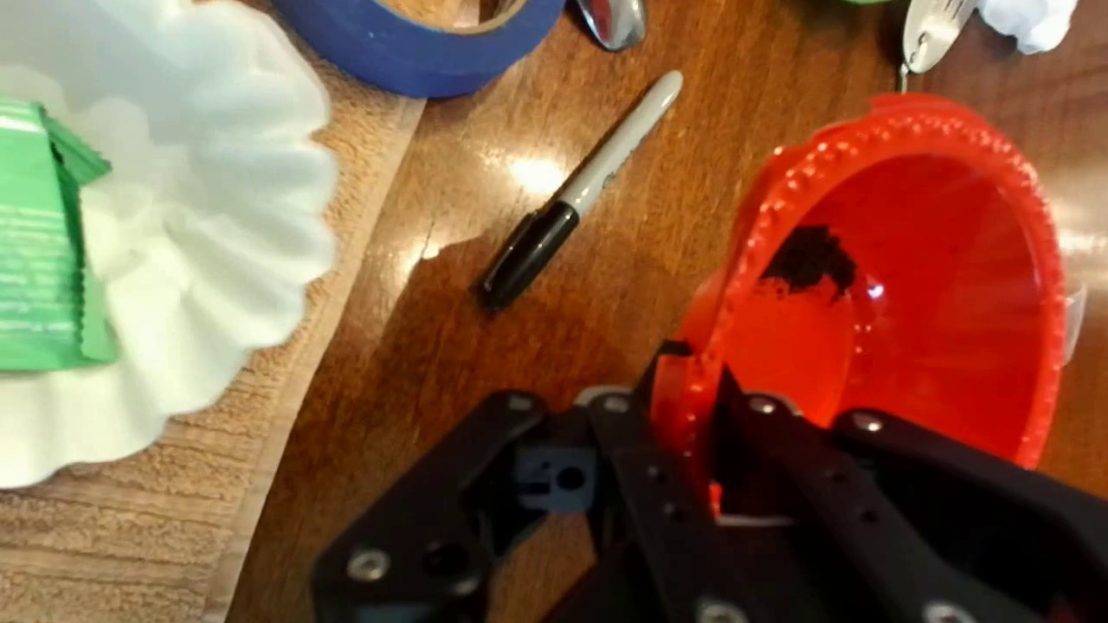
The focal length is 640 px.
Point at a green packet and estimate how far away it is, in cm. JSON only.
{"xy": [55, 331], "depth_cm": 15.1}
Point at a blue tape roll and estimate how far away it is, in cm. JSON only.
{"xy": [421, 61], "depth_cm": 20.3}
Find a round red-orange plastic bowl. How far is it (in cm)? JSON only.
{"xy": [932, 347], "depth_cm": 19.5}
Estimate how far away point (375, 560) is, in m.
0.084
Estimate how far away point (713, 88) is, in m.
0.300
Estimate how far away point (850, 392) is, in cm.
20.6
